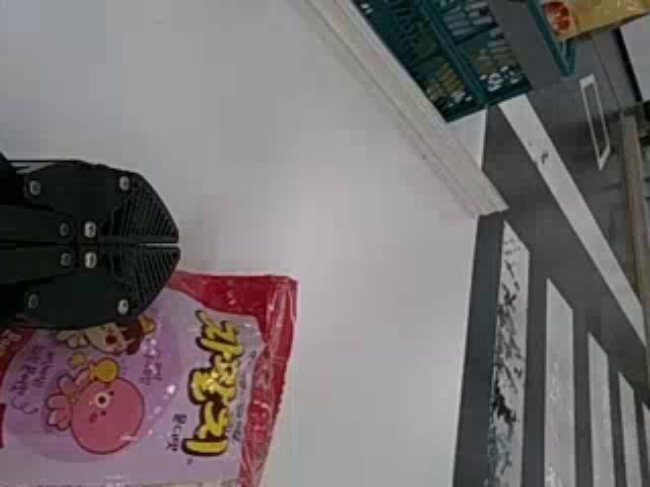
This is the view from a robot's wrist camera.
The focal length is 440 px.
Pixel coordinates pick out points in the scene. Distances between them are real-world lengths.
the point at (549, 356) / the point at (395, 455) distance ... 292.4 centimetres
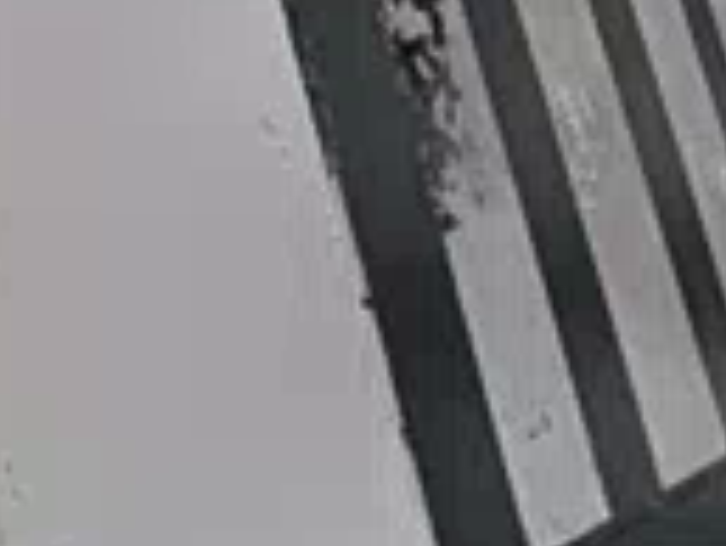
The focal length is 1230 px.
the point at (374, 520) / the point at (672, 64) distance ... 380.0 centimetres
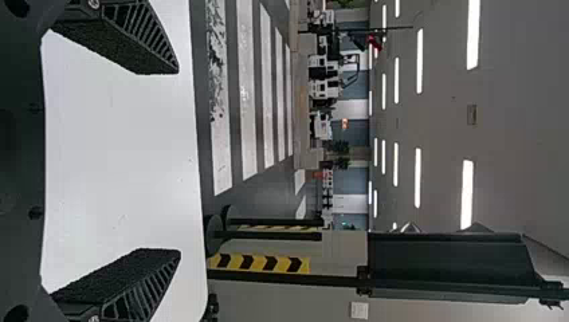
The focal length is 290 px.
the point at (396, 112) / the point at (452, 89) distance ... 411.9 centimetres
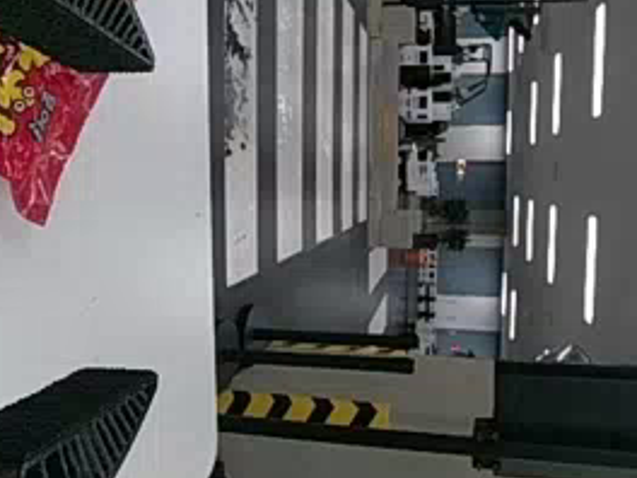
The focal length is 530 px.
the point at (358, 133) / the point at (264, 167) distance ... 302.7 centimetres
